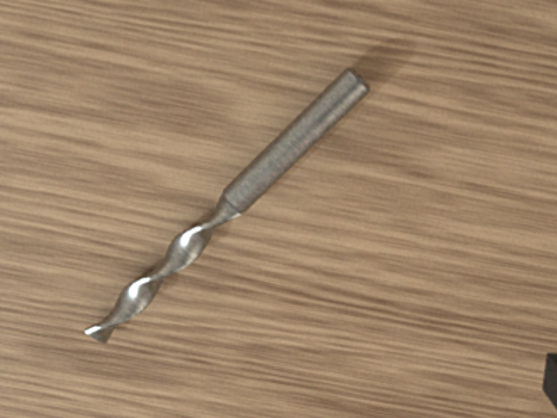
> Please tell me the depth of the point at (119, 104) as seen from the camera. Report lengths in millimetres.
184 mm
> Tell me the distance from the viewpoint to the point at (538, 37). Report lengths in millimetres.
180 mm
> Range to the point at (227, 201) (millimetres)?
185 mm
